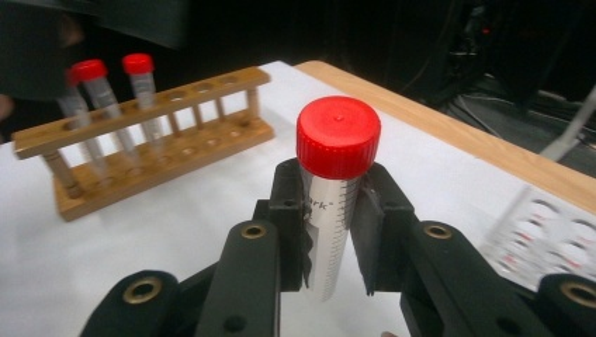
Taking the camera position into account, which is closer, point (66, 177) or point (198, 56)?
point (66, 177)

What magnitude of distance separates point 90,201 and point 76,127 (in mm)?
75

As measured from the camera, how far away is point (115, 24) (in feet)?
0.472

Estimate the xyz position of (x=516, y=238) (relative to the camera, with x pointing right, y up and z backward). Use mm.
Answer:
(137, -44, -190)

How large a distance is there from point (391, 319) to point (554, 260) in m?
0.109

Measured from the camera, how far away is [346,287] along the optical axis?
240mm

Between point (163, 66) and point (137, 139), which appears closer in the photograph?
point (137, 139)

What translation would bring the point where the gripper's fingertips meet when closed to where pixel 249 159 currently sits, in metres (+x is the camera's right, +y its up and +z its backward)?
(-0.066, 0.016, -0.253)

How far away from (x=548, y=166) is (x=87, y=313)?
50.9 centimetres

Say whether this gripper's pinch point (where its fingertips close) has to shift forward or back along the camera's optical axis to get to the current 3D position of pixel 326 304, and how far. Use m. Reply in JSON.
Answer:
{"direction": "forward", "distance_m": 0.117}

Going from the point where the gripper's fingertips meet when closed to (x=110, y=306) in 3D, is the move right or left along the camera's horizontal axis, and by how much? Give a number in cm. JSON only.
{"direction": "left", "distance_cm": 4.0}

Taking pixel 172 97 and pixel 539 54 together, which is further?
pixel 539 54

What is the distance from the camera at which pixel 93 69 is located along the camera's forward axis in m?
0.252

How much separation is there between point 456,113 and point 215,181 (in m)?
1.662

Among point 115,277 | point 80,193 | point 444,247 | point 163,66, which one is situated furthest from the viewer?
point 163,66

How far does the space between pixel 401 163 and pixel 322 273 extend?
282mm

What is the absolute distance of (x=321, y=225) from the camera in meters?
0.084

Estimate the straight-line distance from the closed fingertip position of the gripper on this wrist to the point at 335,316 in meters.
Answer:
0.152

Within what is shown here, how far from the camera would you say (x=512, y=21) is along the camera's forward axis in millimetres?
1657

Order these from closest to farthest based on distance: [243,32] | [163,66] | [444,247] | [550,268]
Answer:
[444,247]
[550,268]
[163,66]
[243,32]

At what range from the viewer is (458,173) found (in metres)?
0.341

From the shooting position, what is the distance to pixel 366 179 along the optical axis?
0.082 m

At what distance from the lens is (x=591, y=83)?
63.60 inches

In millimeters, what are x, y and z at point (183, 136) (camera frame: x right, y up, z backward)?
(-141, 38, -377)

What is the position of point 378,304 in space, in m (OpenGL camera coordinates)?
(0.061, -0.103, -0.230)

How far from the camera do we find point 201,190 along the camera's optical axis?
326 millimetres
